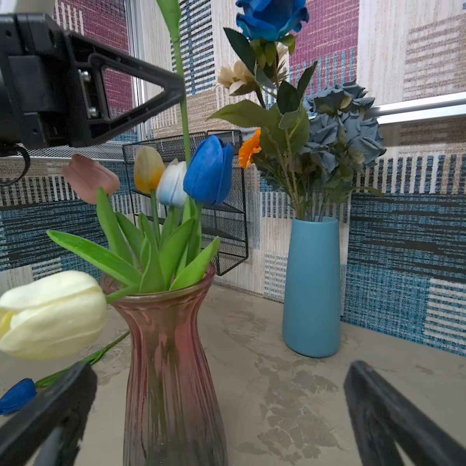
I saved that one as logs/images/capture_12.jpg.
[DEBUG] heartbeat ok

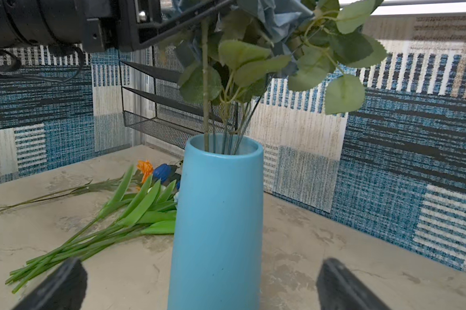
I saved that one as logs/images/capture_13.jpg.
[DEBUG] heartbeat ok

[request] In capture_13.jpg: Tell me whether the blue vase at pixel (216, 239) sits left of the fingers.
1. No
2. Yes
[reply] 1.
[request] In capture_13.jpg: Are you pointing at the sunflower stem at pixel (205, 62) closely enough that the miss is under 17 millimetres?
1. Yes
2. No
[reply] 2.
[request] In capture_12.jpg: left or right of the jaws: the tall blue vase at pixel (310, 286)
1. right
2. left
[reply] 1.
